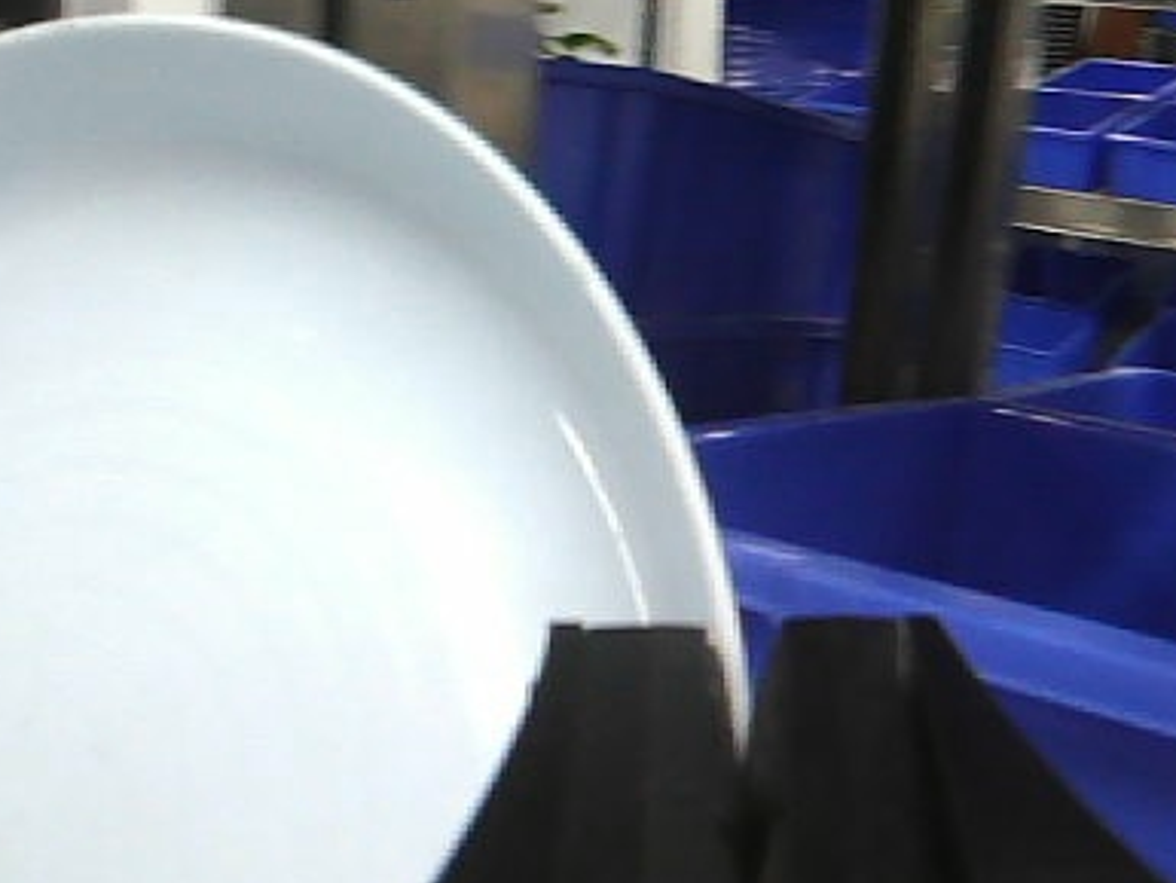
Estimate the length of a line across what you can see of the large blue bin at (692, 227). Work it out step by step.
True span ≈ 14.8 cm
Endpoints: (683, 316), (707, 88)
Span in pixels = √((707 - 683)² + (316 - 88)²) = 229 px
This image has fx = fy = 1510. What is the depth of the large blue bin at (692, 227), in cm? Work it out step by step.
Depth = focal length × true span / span in pixels = 1510 × 14.8 / 229 = 97.6 cm
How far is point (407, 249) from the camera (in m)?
0.195
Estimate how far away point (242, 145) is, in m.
0.205
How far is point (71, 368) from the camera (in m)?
0.209
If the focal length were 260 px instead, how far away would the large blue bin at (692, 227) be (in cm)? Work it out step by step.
Depth = focal length × true span / span in pixels = 260 × 14.8 / 229 = 16.8 cm
